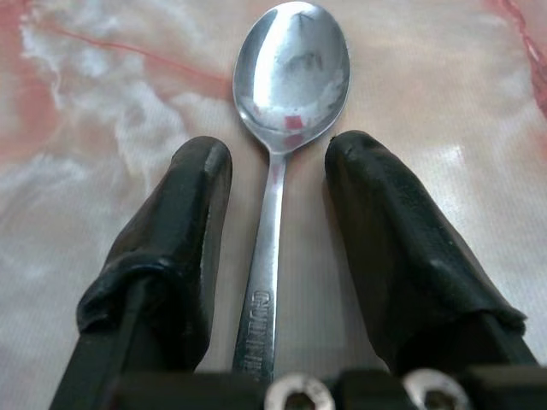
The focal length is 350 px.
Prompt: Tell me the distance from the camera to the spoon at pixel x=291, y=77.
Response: 12.1 centimetres.

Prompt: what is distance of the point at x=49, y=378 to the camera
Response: 8.2 centimetres.

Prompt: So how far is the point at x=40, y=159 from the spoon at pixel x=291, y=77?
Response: 9.3 centimetres.

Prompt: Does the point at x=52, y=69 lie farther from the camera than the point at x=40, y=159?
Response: Yes.

